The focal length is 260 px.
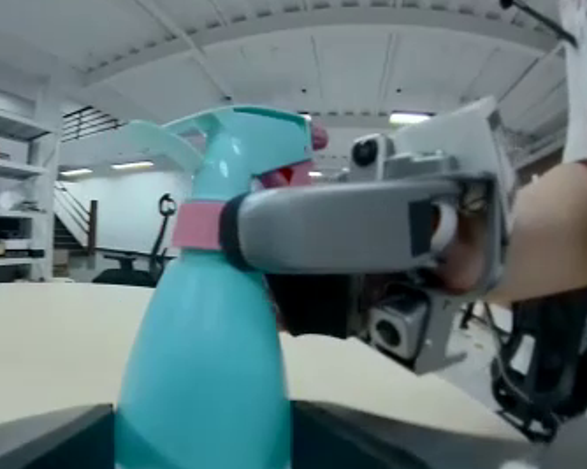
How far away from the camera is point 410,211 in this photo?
0.348ft

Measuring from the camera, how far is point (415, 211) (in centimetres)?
10.7

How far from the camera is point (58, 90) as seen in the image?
2079 millimetres

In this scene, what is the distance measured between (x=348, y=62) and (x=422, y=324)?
3303 millimetres

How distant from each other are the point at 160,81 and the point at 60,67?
1.236 metres

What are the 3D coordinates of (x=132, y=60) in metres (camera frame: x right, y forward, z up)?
(-1.545, 2.294, 1.973)

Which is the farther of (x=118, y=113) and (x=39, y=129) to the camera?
(x=118, y=113)

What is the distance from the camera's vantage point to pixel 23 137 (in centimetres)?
169.5

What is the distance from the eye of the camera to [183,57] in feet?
7.508

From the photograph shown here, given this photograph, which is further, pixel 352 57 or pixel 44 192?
pixel 352 57

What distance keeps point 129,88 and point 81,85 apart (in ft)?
2.119

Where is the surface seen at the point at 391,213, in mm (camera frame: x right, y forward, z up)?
(36, 102, 8)

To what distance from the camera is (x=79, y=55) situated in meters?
2.055

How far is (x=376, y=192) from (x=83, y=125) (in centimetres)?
706.7

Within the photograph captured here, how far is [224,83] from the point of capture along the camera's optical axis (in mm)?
3080

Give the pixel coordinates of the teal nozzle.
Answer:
(245,148)

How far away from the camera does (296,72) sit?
3002 millimetres
